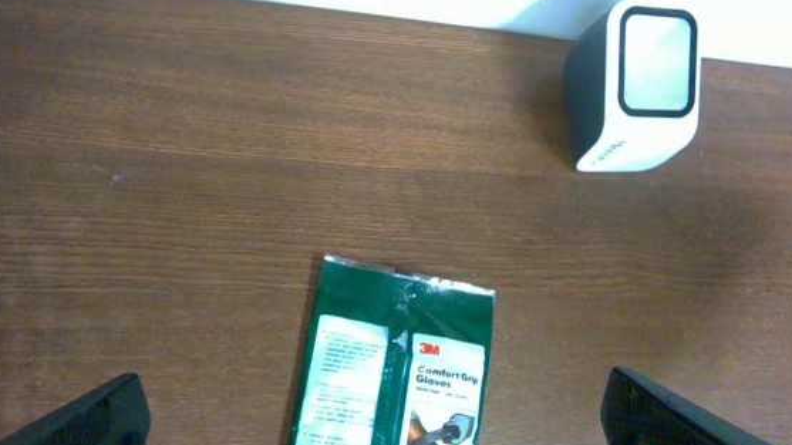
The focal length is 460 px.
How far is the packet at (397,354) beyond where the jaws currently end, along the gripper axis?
approximately 19.7 cm
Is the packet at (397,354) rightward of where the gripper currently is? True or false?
true
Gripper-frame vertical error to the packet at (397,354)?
down: 15.8 cm
